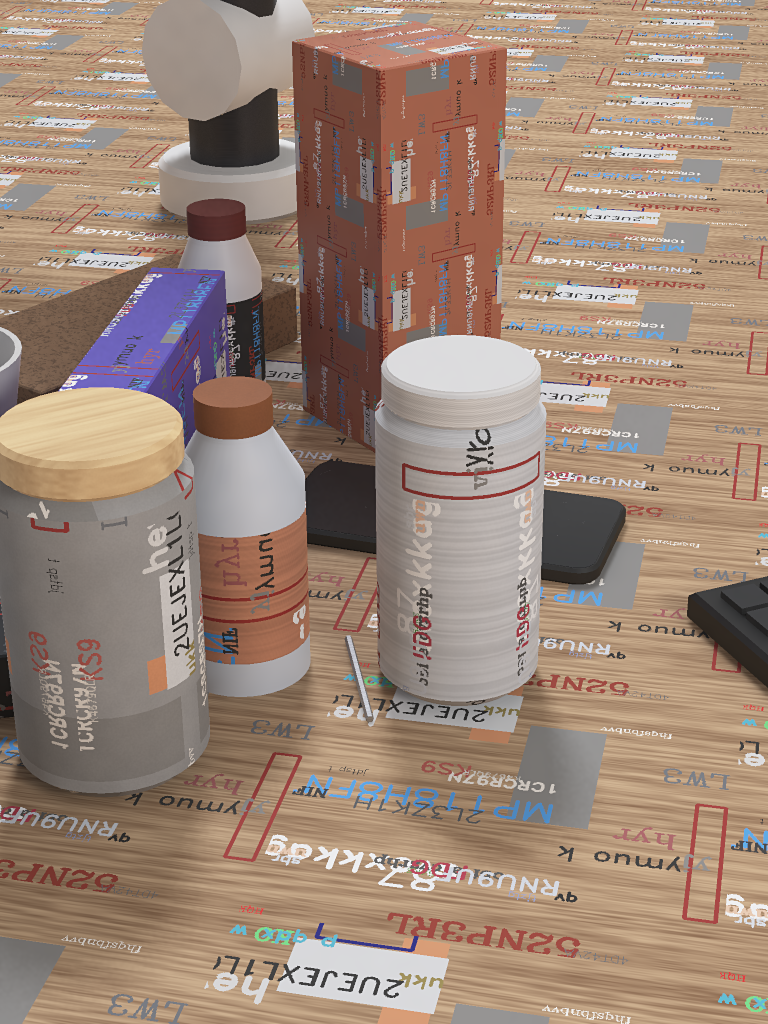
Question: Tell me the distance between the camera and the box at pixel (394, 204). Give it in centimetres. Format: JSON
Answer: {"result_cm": 86.0}

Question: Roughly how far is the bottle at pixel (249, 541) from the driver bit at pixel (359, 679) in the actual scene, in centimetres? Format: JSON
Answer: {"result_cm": 7.8}

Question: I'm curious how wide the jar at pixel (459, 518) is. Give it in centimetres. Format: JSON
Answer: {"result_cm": 6.3}

